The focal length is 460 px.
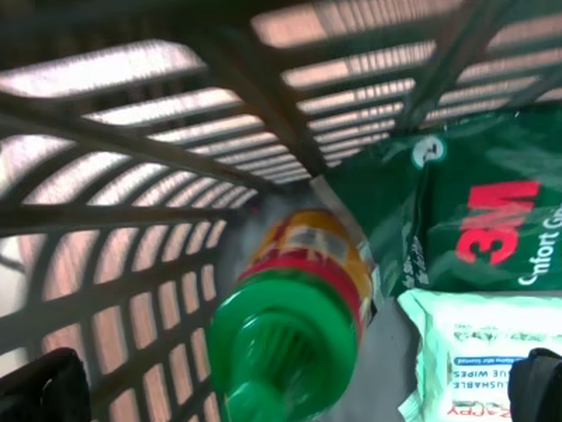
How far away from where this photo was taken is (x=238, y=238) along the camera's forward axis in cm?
27.4

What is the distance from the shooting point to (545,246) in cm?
21.7

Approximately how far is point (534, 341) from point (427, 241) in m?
0.09

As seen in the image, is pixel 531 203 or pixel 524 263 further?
pixel 524 263

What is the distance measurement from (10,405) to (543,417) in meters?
0.09

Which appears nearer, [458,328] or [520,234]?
[520,234]

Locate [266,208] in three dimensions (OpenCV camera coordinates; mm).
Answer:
(-8, -1, 274)

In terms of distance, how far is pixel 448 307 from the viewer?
255 mm

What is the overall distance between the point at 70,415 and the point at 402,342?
0.729 ft

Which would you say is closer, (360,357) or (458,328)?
(458,328)

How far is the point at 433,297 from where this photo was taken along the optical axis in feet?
0.84

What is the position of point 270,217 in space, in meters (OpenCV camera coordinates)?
(-0.006, 0.004, 0.272)

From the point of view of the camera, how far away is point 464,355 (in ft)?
0.84

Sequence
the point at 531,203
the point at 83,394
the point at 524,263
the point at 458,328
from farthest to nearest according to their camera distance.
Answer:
1. the point at 458,328
2. the point at 524,263
3. the point at 531,203
4. the point at 83,394

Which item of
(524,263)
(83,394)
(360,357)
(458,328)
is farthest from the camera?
(360,357)

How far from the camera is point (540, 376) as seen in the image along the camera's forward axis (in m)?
0.09

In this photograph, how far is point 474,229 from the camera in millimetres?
218

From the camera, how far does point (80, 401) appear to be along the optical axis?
9.6 centimetres

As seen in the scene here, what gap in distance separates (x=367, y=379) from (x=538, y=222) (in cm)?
14.1

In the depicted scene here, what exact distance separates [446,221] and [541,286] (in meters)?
0.07

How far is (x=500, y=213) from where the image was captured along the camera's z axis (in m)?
0.21

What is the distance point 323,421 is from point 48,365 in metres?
0.24

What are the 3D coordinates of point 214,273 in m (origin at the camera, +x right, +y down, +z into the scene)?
(-0.037, 0.035, 0.257)
